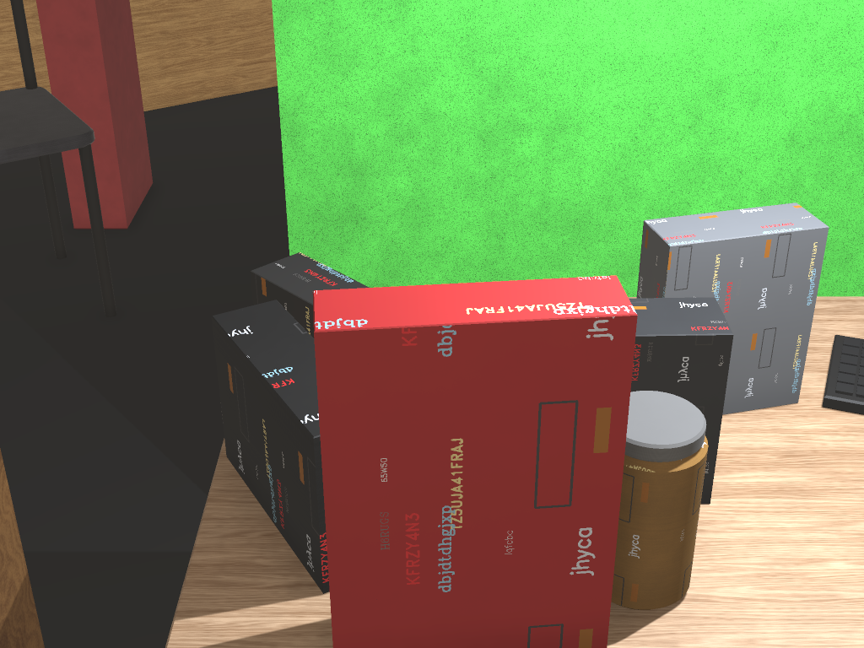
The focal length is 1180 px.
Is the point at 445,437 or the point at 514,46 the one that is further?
the point at 514,46

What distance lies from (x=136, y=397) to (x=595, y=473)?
187.6 cm

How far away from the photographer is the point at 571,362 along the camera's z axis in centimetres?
73.4

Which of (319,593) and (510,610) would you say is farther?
(319,593)

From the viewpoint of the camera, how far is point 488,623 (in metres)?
0.834

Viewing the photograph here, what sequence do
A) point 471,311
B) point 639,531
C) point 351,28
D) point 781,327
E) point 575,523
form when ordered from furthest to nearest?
point 351,28 → point 781,327 → point 639,531 → point 575,523 → point 471,311

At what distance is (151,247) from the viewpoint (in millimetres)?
3153

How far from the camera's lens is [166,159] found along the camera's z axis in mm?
3717

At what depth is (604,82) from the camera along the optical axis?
153.1 centimetres

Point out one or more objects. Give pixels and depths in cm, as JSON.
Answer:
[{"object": "jar", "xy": [659, 500], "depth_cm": 83.6}]

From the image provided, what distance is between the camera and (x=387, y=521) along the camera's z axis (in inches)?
30.73

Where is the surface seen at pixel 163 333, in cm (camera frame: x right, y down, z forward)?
(-62.7, 2.3, 274.4)

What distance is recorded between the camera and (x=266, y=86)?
14.257ft

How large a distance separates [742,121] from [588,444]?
91.5 cm

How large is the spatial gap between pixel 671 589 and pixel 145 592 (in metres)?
1.300

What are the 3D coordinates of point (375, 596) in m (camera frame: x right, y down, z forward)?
(-0.039, 0.188, 0.811)

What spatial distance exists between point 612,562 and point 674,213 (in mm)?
888

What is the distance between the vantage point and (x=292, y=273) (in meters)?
1.230
